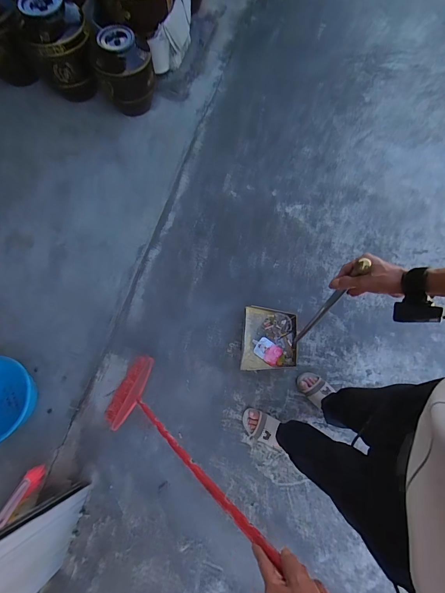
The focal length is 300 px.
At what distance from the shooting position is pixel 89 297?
4.468 feet

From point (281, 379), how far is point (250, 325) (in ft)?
0.866

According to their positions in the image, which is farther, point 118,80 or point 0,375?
point 118,80

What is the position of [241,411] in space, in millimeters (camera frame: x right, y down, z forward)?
(76, 474, 1236)

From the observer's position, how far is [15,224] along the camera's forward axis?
4.774 ft

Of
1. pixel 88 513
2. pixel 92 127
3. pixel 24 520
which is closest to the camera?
pixel 24 520

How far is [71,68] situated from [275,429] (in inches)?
72.60

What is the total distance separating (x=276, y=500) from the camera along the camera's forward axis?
3.803 feet

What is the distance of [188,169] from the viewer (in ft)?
5.033

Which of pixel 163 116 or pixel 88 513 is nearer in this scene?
pixel 88 513

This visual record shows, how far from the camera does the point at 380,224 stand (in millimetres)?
1526

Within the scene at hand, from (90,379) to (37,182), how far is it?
104.0 cm

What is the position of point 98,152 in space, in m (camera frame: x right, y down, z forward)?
(-0.626, -0.724, 1.513)

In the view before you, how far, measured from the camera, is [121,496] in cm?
114.8

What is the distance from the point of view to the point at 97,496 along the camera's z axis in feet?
3.708

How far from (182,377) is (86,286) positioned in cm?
61.1

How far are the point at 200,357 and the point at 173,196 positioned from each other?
811 mm

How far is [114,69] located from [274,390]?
5.229 ft

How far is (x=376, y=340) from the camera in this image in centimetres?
137.3

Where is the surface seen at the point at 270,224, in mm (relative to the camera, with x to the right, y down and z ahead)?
(237, -356, 1476)

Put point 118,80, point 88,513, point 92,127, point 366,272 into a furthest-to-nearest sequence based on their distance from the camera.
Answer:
point 92,127
point 118,80
point 88,513
point 366,272

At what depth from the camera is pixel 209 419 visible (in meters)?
1.221

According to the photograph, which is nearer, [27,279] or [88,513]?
[88,513]
